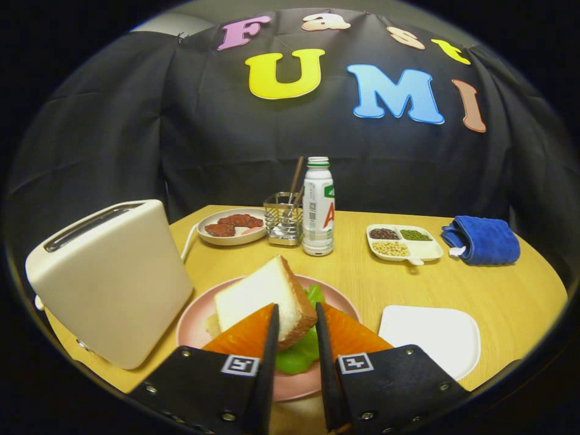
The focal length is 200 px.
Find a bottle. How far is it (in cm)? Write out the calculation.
Pixel: (318, 196)
Opposite edges: (302, 206), (334, 206)
Apparent span = 334 - 302 = 32 px
Actual span: about 5.8 cm
Depth = focal length * actual span / apparent span = 200 * 5.8 / 32 = 36.2 cm
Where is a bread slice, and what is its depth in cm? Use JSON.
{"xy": [269, 286], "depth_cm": 15.5}
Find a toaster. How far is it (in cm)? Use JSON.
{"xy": [134, 291], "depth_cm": 14.3}
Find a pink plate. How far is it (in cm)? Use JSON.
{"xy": [193, 315], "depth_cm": 20.1}
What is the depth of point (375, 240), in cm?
41.1
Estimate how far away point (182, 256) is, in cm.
37.3
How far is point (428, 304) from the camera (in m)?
0.229
